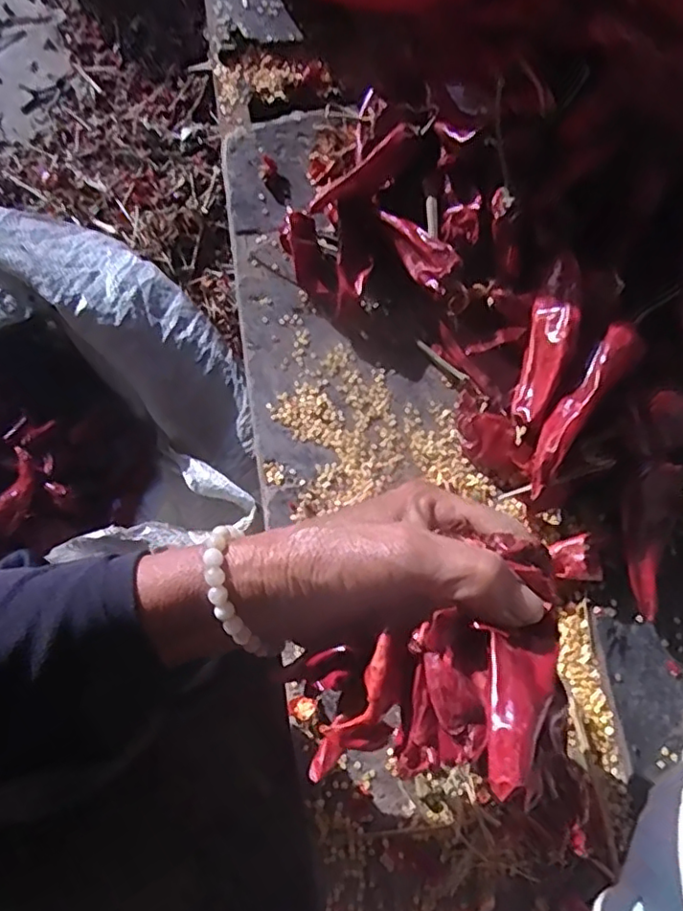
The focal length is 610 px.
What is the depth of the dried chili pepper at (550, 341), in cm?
35.3
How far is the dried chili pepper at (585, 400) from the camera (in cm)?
33.6
